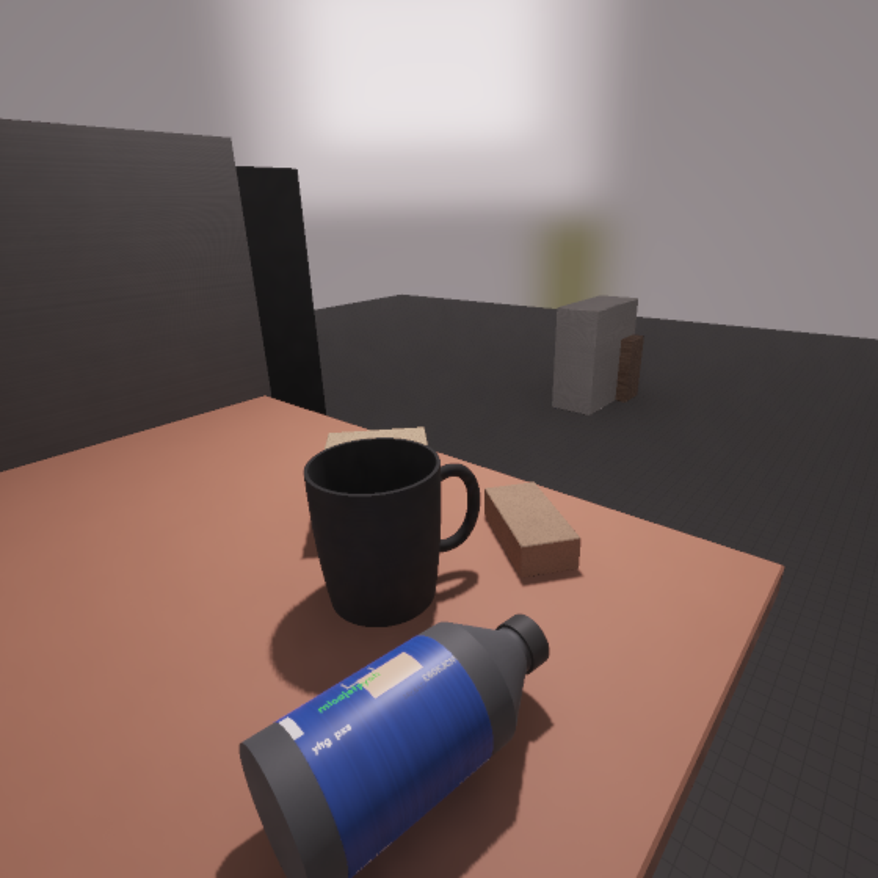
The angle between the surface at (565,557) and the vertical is 0°.
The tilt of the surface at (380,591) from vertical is 5°.
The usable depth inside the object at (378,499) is 10.0 cm.
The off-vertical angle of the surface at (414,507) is 1°.
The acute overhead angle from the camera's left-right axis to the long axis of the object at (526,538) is 78°.
